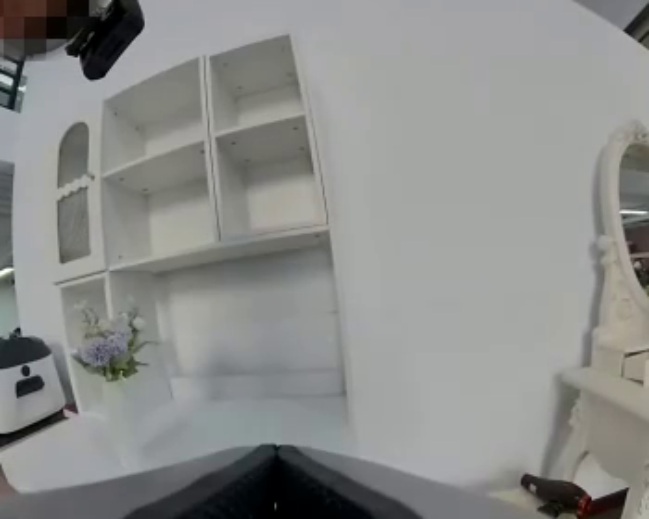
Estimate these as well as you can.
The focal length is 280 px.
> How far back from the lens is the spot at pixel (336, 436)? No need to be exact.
23 inches or so.
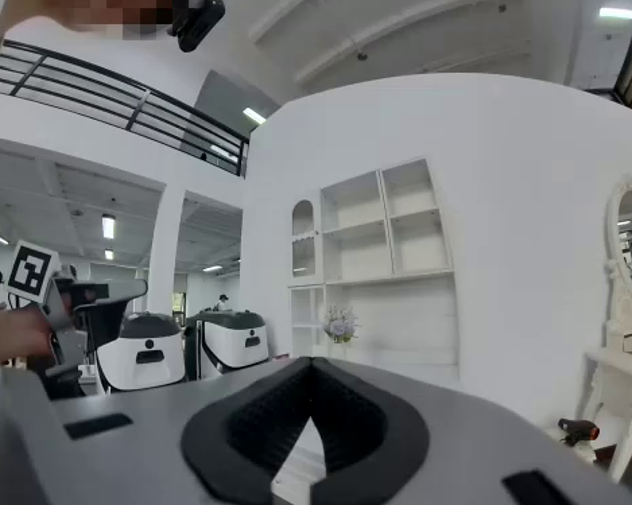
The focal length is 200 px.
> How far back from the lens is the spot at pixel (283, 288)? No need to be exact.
69 inches or so.
